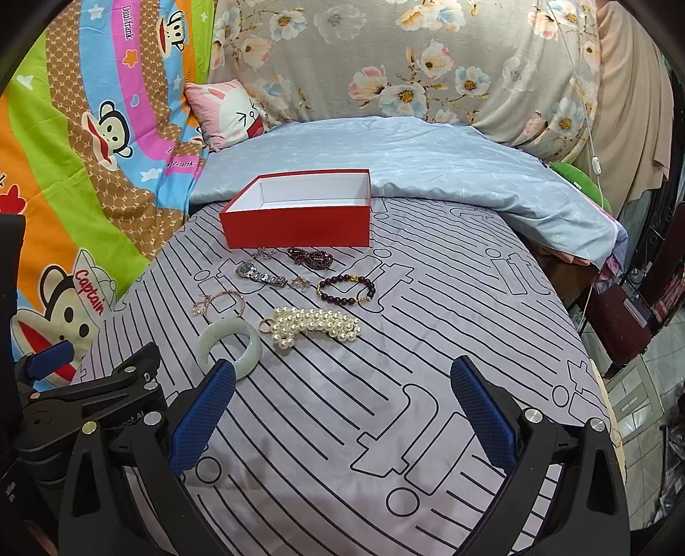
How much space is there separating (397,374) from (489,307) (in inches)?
5.81

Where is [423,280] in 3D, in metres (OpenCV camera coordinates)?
(0.100, -0.009, 0.326)

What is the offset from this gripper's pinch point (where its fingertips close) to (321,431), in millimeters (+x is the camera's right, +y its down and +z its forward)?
(-20, 82, 66)

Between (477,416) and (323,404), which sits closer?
(477,416)

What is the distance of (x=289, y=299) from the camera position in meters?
0.32

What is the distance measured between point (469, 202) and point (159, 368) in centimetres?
60.2

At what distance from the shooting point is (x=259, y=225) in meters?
0.37

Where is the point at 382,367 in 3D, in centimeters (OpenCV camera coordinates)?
(3.7, 7.5, 24.1)

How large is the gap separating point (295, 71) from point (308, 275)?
1122mm

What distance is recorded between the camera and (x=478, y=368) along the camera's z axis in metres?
0.23

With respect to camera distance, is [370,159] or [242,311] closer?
[242,311]

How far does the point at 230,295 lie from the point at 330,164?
17.20 inches

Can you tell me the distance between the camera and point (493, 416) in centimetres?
7.0

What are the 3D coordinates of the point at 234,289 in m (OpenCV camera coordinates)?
(-0.145, 0.002, 0.332)

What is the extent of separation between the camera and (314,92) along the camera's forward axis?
977 millimetres

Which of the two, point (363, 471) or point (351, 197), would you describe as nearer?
point (363, 471)

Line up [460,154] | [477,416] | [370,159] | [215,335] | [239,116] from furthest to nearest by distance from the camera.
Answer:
[239,116], [460,154], [370,159], [215,335], [477,416]

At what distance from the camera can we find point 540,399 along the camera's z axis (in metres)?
0.19

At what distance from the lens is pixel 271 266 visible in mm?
363

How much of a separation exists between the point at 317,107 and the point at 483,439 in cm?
134.0

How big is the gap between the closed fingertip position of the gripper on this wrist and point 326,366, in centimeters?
12.4

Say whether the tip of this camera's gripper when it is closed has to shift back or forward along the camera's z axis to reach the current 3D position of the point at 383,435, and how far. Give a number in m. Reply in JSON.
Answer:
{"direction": "forward", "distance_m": 0.061}

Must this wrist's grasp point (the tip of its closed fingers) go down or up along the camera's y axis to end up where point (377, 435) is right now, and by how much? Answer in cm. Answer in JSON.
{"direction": "down", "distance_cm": 8.4}

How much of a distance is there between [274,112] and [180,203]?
852 millimetres

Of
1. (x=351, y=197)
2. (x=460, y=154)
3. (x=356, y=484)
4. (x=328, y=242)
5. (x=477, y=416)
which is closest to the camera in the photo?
(x=477, y=416)

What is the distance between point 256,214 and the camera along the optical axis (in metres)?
0.36

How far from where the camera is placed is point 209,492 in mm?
146
